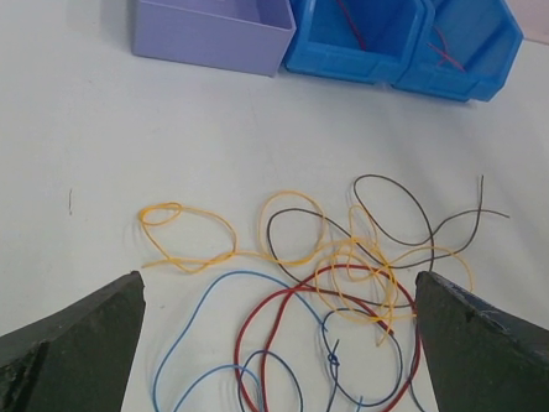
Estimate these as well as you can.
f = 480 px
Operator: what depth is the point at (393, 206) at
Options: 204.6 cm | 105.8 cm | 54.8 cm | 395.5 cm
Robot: 54.8 cm
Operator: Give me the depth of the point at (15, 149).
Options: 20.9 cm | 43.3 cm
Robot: 43.3 cm
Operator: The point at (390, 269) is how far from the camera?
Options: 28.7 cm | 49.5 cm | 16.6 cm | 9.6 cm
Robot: 49.5 cm
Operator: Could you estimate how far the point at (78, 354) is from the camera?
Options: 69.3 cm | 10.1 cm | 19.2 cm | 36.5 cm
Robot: 10.1 cm
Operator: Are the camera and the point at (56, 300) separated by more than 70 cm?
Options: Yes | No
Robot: No
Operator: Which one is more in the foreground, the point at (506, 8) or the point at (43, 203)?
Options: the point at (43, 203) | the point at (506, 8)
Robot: the point at (43, 203)
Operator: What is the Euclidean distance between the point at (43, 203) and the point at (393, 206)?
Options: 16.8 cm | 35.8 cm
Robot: 35.8 cm
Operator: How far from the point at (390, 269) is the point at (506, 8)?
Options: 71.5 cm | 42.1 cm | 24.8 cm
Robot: 42.1 cm
